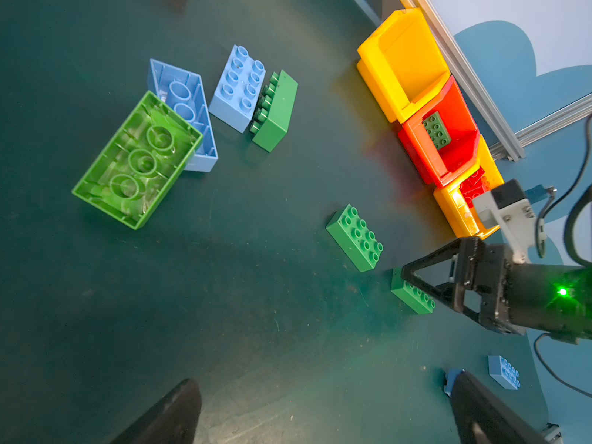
Operator: Between the light blue lego at <235, 99> and the green lego at <128, 179>, which is at greater depth?
Robot: light blue lego
Operator: If you measured the light blue lego at <235, 99> with a tape, what would you get along its longest side? Report lengths in centimeters. Just the number.
Robot: 6.4
Operator: Which is nearer in depth, the green brick at <274, 108> or the blue brick at <175, 85>?
Robot: blue brick
